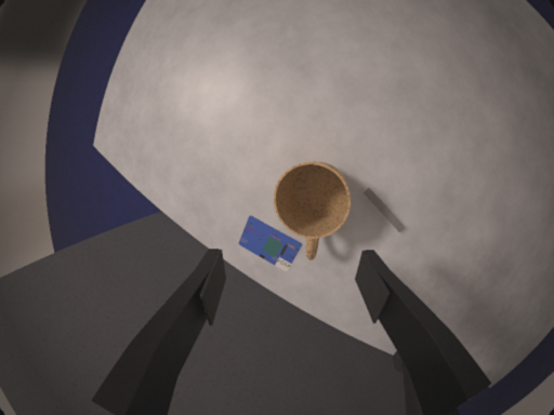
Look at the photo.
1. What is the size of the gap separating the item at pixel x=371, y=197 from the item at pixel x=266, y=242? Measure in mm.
107
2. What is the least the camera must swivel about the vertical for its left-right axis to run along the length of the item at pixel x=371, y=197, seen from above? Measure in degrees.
41
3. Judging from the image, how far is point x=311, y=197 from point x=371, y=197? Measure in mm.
76
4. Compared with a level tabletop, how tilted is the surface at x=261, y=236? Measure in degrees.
0
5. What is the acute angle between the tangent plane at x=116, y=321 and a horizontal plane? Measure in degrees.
90
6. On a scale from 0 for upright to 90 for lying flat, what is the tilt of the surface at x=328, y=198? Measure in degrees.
90
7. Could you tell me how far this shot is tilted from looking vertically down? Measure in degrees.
23
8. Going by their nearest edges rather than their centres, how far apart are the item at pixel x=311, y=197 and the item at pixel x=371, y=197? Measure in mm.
20
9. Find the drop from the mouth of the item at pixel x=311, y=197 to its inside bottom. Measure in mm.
64
